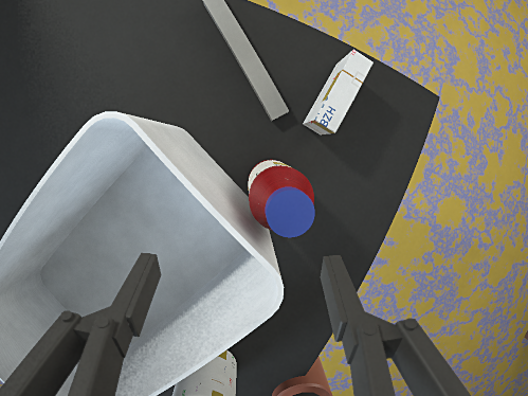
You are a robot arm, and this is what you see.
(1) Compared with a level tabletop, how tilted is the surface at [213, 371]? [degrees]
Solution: approx. 90 deg
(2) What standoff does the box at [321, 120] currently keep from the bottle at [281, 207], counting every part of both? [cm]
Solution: approx. 4.9 cm
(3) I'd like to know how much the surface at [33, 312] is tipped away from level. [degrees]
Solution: approx. 90 deg
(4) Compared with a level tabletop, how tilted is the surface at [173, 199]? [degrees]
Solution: approx. 0 deg
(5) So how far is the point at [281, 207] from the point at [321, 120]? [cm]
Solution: approx. 12.5 cm
